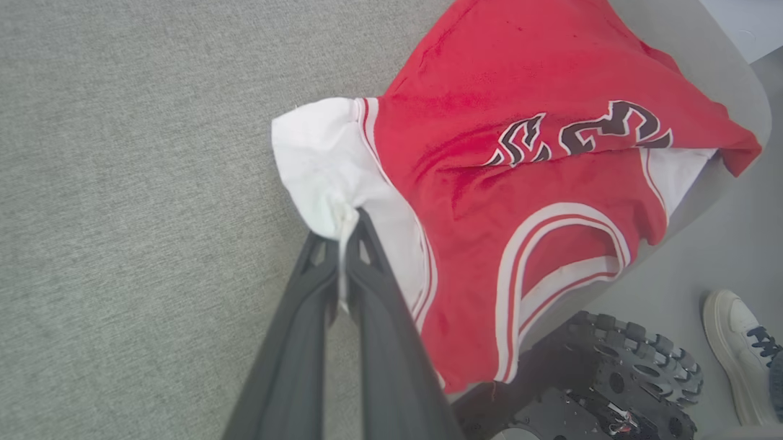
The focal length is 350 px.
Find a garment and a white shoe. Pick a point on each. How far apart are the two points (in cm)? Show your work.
Garment: pixel (531, 90), depth ≈ 25.6 cm
White shoe: pixel (725, 348), depth ≈ 67.4 cm
Gap in the image plane ≈ 74.3 cm
Depth gap = 67.4 - 25.6 = 41.8 cm
Distance = √(gap in the image plane² + depth gap²) = √(74.3² + 41.8²) = 85.3 cm
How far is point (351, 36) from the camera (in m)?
0.25
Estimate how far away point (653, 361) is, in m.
0.43
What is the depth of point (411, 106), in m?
0.23
